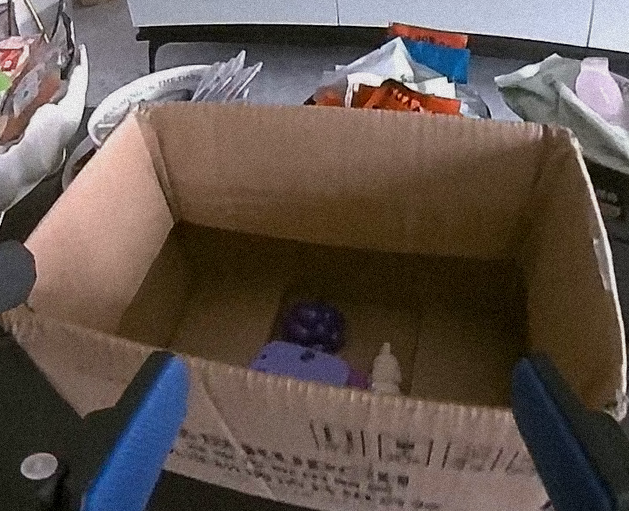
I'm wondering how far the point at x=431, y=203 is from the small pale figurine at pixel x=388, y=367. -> 10.0 cm
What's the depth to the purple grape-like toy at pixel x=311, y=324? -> 31.4 cm
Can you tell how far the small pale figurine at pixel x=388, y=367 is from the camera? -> 30.0 cm
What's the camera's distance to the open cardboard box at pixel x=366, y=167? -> 25.9 cm
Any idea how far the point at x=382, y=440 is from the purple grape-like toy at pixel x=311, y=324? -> 15.6 cm
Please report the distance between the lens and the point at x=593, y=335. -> 16.8 cm
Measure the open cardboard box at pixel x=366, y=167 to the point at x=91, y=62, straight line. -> 191.3 cm
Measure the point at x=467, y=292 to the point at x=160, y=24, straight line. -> 144.3 cm
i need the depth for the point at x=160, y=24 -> 143.7 cm
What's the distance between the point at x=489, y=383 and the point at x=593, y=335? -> 13.1 cm
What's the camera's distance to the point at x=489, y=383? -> 29.1 cm
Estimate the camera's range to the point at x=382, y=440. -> 16.0 cm
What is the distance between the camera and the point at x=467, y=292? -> 30.6 cm
